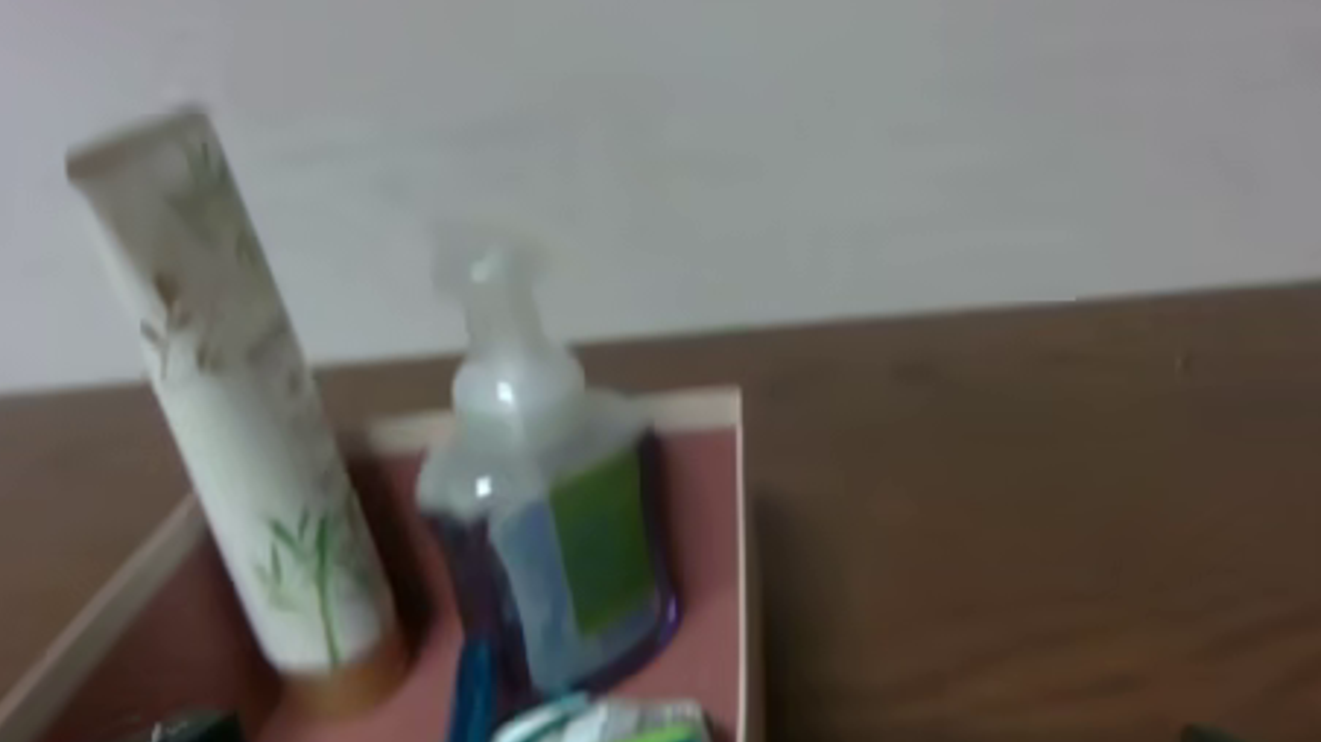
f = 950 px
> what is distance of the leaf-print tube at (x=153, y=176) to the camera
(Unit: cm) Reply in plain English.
The estimated depth of the leaf-print tube at (x=153, y=176) from the camera is 26.2 centimetres.
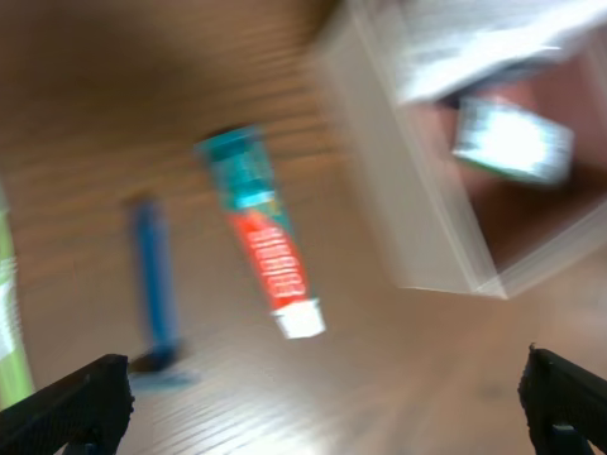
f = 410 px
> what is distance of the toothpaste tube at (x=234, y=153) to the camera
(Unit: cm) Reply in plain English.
The estimated depth of the toothpaste tube at (x=234, y=153) from the camera is 27.1 centimetres.
